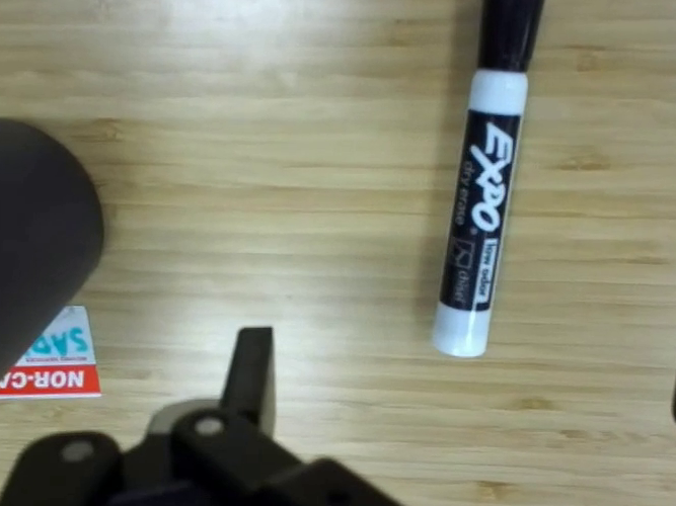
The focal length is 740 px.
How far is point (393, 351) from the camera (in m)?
0.275
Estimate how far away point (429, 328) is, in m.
0.271
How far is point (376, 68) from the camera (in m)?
0.242
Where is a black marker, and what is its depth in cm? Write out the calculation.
Position in the image: (484, 199)
Endpoints: (460, 159), (515, 167)
Size in the image = sqrt((515 - 460)**2 + (167 - 159)**2) = 56 px
Physical size ~ 1.7 cm
Distance = focal length * physical size / size in the image = 740 * 1.7 / 56 = 22.5 cm
